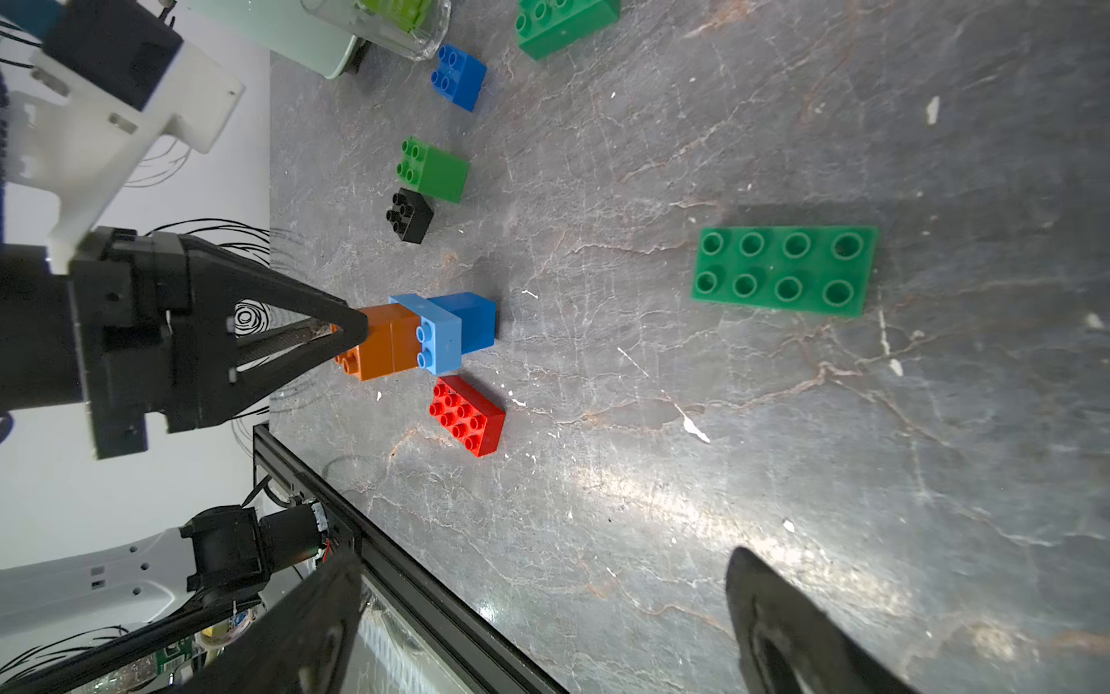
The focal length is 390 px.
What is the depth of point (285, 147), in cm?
57.2
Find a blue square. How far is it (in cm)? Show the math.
Location: (460, 76)
Edges: (438, 67), (481, 88)
Size in the image = √((481 - 438)² + (88 - 67)²) = 48 px
Physical size ≈ 3.6 cm
Depth = focal length · physical size / size in the image = 390 · 3.6 / 48 = 29.2 cm
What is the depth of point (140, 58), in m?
0.14
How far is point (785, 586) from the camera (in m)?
0.08
